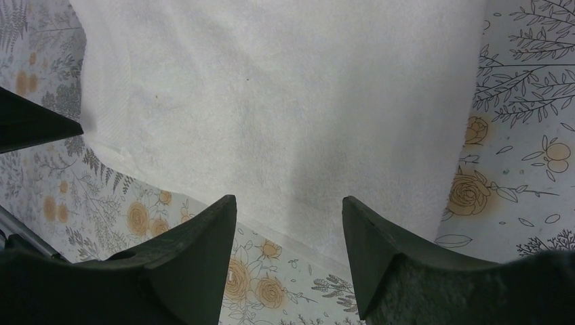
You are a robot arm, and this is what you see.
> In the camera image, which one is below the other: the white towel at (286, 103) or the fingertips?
the fingertips
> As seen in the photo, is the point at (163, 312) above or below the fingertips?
below
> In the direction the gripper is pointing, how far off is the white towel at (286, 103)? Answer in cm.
about 9.5 cm
